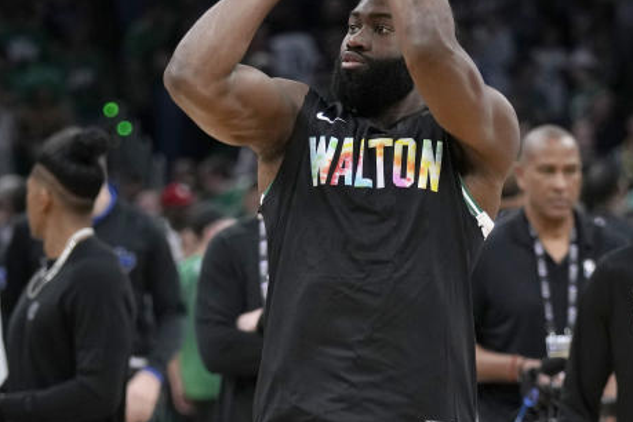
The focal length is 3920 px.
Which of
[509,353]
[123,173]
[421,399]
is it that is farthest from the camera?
[123,173]

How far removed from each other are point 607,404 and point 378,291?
5.20 m

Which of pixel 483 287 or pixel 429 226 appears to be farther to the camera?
pixel 483 287

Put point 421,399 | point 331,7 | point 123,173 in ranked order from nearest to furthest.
point 421,399
point 123,173
point 331,7

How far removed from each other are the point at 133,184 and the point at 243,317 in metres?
17.2

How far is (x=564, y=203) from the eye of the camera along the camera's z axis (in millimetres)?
14242

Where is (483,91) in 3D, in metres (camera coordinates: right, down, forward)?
(0.38, -0.27, 9.00)

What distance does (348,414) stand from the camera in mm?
8899

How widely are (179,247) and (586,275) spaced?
14.1 m

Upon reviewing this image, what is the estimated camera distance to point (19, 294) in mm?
15731

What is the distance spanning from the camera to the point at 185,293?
79.8ft

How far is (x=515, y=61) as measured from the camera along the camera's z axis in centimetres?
3747

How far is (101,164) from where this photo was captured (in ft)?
44.1

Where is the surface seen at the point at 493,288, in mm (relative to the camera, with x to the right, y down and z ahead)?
(638, 282, 14154)

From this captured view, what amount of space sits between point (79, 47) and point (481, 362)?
83.2 ft

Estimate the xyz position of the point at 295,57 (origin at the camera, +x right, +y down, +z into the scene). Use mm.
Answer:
(-196, -1460, 37197)

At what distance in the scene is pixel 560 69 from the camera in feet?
121

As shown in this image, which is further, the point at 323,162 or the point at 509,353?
the point at 509,353

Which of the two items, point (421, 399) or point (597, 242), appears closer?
point (421, 399)

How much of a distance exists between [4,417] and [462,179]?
12.1ft

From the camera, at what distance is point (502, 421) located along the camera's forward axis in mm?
14022

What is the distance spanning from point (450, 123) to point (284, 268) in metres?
0.58

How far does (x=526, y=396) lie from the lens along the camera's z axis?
533 inches
